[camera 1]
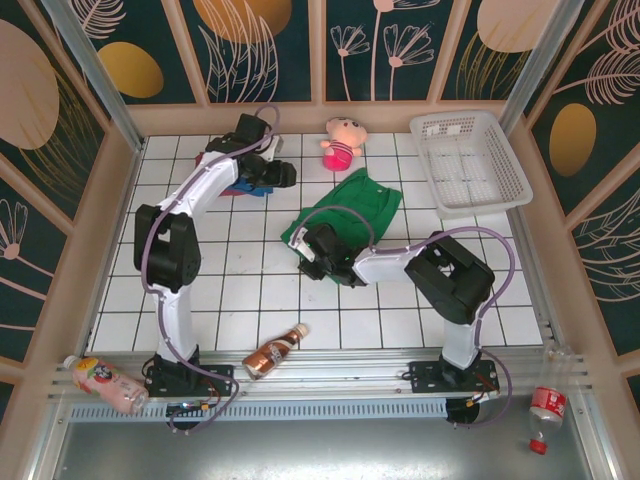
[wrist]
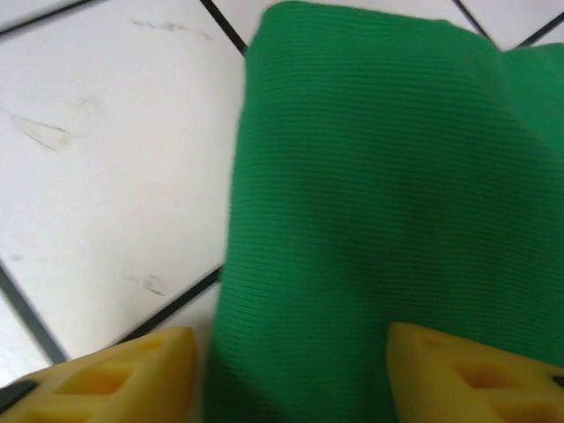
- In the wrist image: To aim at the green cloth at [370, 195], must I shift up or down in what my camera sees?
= up
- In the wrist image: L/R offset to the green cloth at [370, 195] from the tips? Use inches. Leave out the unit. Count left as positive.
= -0.8
